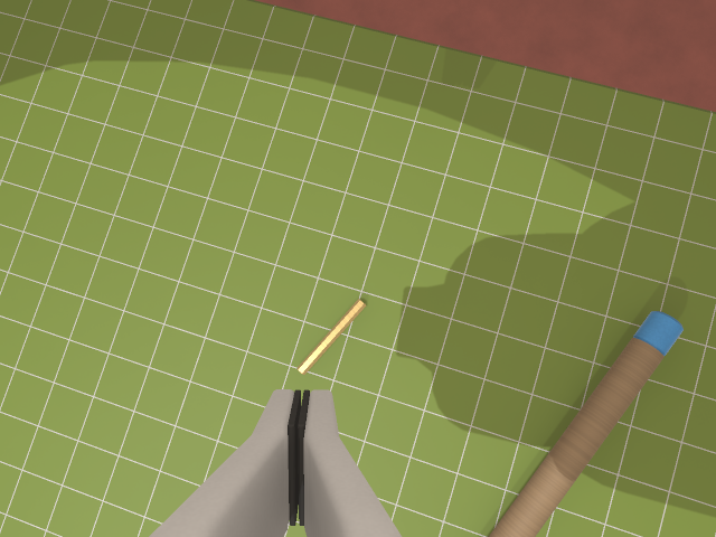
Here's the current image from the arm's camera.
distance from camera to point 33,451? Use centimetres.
About 24.4 cm

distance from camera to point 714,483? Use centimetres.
About 22.5 cm

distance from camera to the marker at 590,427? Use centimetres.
About 21.9 cm

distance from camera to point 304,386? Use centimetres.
About 24.0 cm

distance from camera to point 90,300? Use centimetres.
About 25.1 cm

